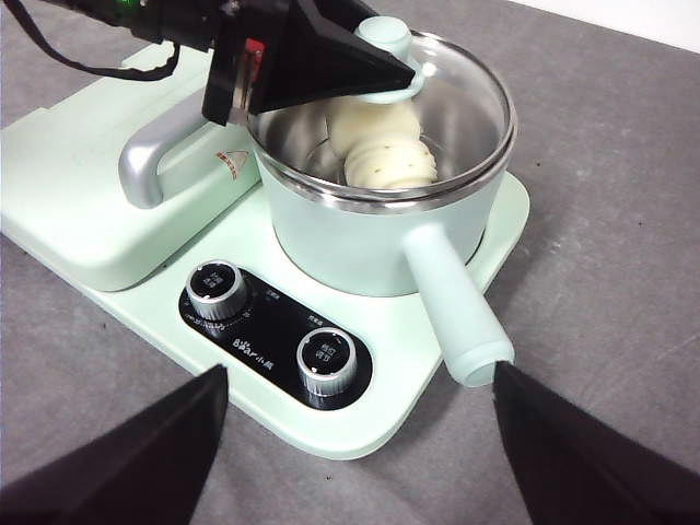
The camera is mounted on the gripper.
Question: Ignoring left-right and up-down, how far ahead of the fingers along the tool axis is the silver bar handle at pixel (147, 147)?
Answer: 19.9 centimeters

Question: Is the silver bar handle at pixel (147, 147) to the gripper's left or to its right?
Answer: left

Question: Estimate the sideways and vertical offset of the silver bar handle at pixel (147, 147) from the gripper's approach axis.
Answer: 12.8 centimeters left, 2.8 centimeters up

